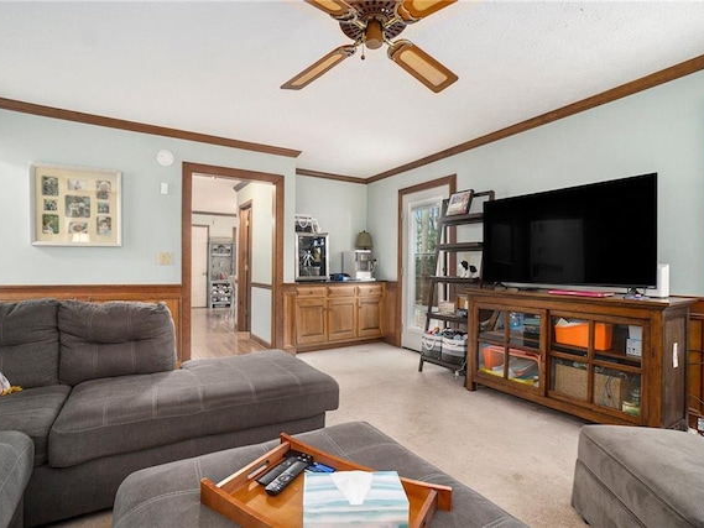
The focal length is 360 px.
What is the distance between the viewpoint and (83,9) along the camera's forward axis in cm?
190

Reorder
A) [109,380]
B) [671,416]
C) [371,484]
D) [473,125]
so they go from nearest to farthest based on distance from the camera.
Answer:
[371,484] < [109,380] < [671,416] < [473,125]

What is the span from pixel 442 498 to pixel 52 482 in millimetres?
1582

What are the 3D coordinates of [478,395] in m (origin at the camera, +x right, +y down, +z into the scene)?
(1.12, 1.17, 3.26)

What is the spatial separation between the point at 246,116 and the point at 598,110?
118 inches

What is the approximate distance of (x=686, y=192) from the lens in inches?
99.8

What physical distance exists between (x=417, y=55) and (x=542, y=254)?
6.55 ft

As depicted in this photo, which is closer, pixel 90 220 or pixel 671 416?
pixel 671 416

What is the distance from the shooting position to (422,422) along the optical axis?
2674 millimetres

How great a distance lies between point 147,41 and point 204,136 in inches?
66.4

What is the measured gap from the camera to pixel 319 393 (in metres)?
2.06

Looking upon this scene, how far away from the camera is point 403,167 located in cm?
499

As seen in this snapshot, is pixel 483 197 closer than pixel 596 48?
No

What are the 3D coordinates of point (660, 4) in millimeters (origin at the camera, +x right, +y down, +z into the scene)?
(1588, -1343, 1930)

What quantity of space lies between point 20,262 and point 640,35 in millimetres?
4891

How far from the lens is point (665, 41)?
7.40 ft

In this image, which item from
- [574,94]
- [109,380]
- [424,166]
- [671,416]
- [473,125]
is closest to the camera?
[109,380]

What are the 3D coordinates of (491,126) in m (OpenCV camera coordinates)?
(1.38, -1.36, 3.63)

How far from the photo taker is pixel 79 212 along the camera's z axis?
3.29 metres

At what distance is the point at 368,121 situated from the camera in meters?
3.48

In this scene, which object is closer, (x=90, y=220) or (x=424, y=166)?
(x=90, y=220)

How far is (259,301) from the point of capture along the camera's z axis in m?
5.12

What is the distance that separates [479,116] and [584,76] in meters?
0.88
